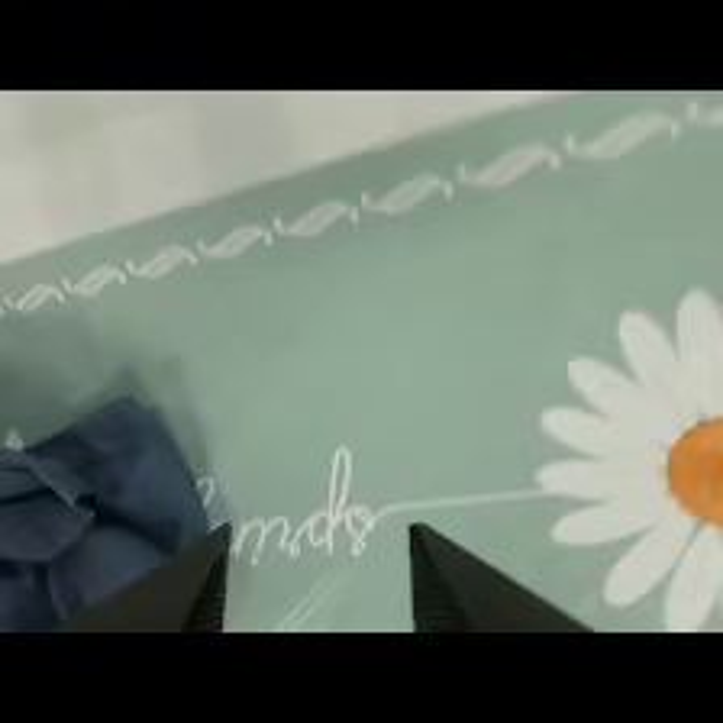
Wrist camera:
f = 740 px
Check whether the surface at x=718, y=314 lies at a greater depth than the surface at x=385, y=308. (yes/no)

No.

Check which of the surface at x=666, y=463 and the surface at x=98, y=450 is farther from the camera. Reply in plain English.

As for the surface at x=666, y=463 and the surface at x=98, y=450, the farther away is the surface at x=98, y=450.

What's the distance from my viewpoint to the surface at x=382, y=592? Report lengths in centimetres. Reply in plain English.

Measured from the camera, the surface at x=382, y=592 is 31.1 cm away.

